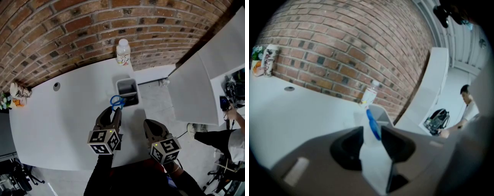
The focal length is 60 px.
Do you think the blue handle at (373, 122) or the container at (383, 113) is closer to the camera? -> the blue handle
Do you think point (362, 49) or point (371, 61) is closer to the camera? -> point (362, 49)
Do you think point (361, 61) or point (385, 69) is closer to the camera? -> point (361, 61)
Do you think point (337, 95) or point (342, 107) is closer to the camera? -> point (342, 107)
Between the blue handle at (373, 122) and the container at (383, 113), how far is it in cm? -> roughly 14.4 centimeters
